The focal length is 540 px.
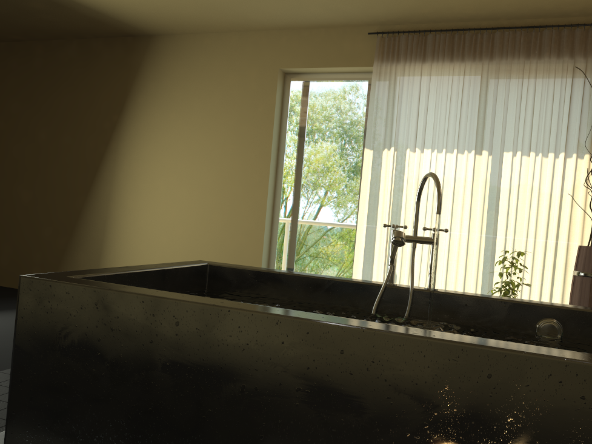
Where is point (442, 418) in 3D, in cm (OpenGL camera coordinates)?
(32, -42, -117)

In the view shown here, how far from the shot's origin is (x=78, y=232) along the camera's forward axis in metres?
5.45

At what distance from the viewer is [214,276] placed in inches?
96.4

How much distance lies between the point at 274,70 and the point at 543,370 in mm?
4091

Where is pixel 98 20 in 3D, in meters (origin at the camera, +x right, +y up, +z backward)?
(-1.83, 1.86, -4.92)

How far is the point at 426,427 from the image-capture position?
118cm

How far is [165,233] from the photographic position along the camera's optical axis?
5115mm

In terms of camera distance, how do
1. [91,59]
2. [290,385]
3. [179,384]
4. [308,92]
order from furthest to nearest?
[91,59] → [308,92] → [179,384] → [290,385]

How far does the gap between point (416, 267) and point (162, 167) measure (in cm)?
256

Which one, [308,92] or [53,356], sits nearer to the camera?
[53,356]

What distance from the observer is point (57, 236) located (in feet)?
18.2

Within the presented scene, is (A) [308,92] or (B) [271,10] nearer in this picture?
(B) [271,10]

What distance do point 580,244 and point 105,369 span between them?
3.57 m

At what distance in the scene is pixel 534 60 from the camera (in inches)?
159

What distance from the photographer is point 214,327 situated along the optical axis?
4.45 feet

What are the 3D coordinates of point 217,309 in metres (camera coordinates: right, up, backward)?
(-0.20, -0.22, -1.36)

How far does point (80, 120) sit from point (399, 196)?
3.36m

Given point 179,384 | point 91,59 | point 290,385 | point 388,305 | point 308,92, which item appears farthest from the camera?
point 91,59

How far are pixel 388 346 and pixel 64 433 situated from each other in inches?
37.6

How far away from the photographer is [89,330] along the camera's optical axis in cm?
149

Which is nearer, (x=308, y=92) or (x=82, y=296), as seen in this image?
(x=82, y=296)

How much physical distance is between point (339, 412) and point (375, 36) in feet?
12.6

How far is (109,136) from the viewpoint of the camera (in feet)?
17.6
